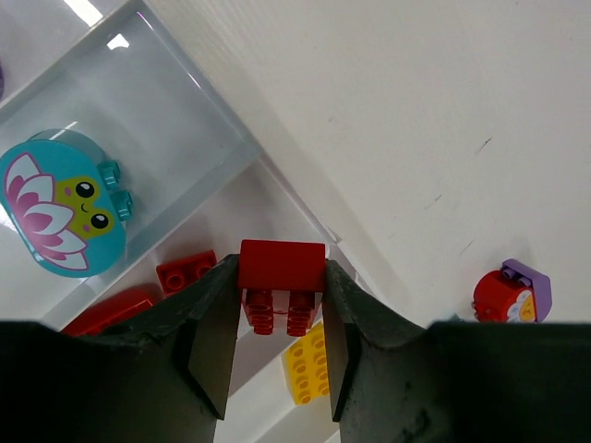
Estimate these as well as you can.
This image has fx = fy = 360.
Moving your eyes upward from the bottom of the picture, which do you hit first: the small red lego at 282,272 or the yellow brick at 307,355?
the yellow brick
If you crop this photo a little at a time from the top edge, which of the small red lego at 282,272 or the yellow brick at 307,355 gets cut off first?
the small red lego
